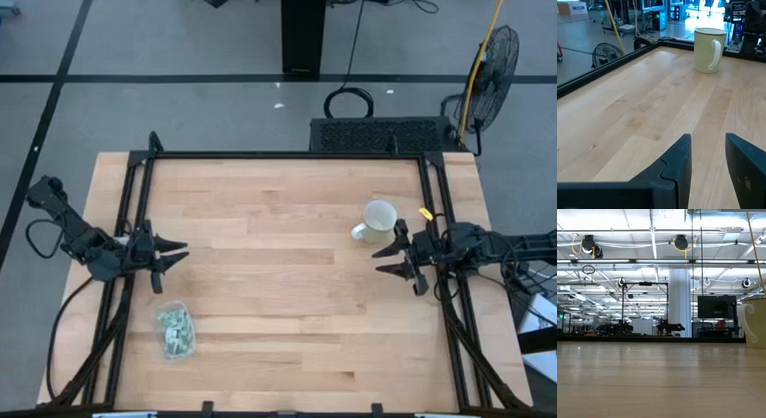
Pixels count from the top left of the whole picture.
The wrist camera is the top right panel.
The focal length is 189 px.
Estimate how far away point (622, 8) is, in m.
3.896
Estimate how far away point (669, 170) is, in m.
0.064
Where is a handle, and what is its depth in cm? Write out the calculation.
Position in the image: (717, 53)
Edges: (713, 68), (717, 40)
Apparent size = √((717 − 713)² + (68 − 40)²) = 28 px
True size ≈ 8.2 cm
Distance = focal length × true size / apparent size = 189 × 8.2 / 28 = 55.4 cm
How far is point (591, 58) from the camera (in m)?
2.684
